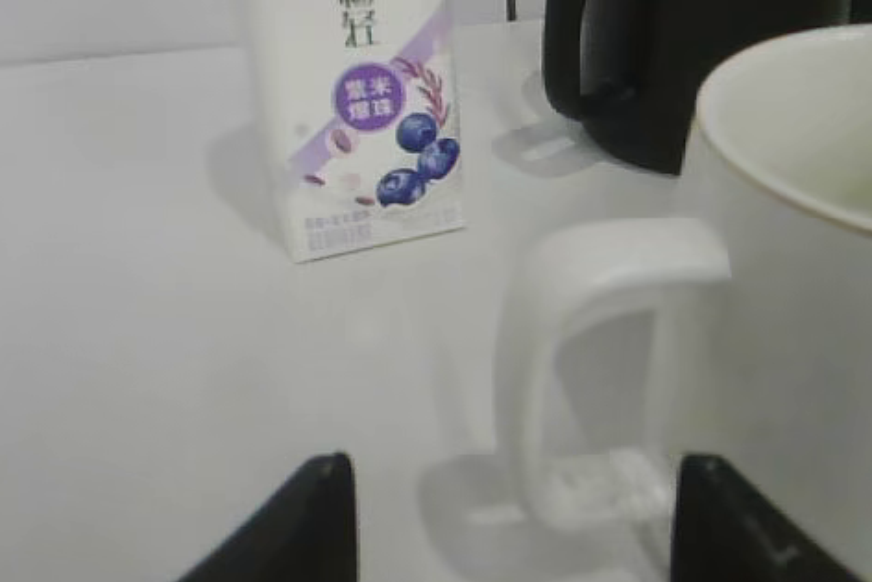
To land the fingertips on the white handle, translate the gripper 1.2 cm to the right, 2.7 cm up and 1.8 cm forward.
